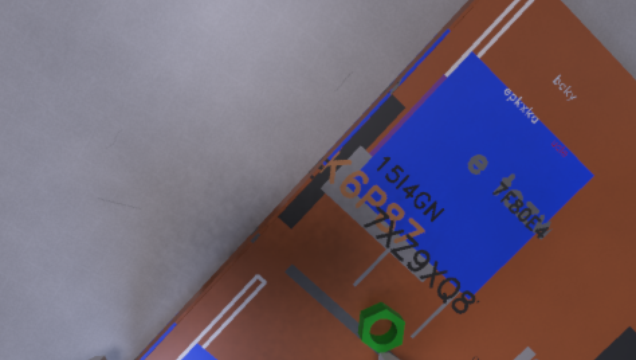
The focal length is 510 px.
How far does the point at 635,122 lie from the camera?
0.17 meters

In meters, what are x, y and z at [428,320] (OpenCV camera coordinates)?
(0.035, 0.046, 0.167)

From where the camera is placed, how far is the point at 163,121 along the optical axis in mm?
160

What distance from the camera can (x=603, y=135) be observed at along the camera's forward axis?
165mm

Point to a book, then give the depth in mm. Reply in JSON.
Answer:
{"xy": [477, 247], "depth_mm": 165}

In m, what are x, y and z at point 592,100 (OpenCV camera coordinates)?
(0.083, -0.024, 0.163)

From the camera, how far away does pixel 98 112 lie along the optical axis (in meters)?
0.16

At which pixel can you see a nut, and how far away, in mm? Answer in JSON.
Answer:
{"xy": [385, 339], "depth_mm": 162}

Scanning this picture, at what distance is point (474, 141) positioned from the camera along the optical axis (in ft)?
0.53

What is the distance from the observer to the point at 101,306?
16.5cm

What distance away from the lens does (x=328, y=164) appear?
15.7 centimetres

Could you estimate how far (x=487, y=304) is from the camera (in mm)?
168
